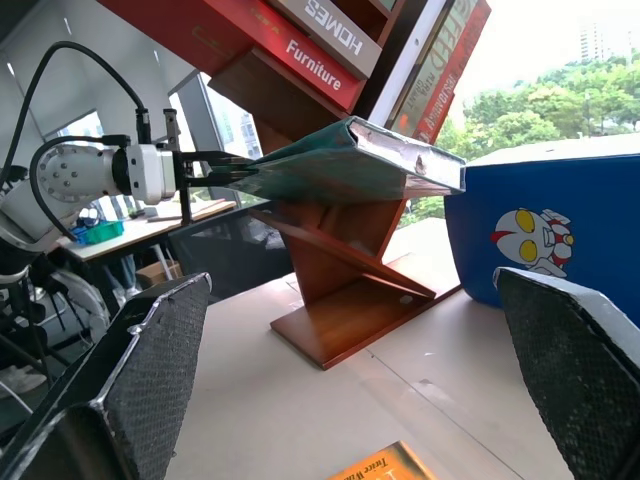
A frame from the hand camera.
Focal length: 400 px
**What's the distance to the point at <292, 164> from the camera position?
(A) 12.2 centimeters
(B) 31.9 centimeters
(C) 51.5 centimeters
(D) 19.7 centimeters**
B

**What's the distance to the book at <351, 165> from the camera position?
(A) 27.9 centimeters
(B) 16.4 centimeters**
A

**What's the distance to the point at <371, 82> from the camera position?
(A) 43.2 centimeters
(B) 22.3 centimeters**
A

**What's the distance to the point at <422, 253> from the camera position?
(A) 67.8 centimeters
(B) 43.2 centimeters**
A

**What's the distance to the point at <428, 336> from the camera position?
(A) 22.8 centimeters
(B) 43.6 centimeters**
B

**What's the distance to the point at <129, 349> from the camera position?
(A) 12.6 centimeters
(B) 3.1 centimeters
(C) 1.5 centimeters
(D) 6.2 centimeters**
D

